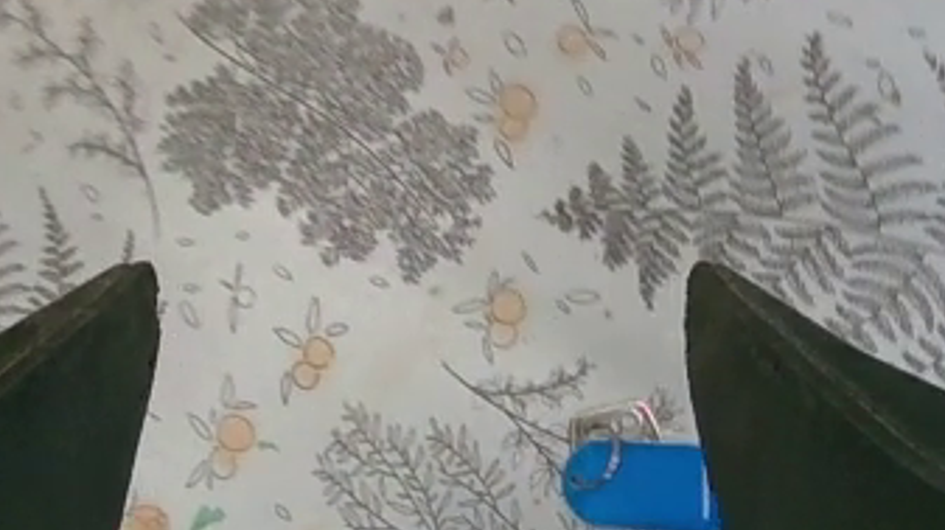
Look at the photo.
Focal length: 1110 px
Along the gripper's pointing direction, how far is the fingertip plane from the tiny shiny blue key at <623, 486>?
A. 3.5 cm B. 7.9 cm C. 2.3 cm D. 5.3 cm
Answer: A
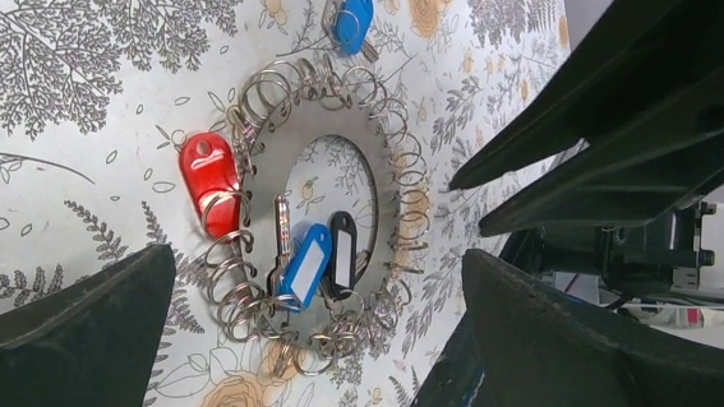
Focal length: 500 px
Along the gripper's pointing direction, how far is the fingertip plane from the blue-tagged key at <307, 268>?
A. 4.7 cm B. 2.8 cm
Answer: A
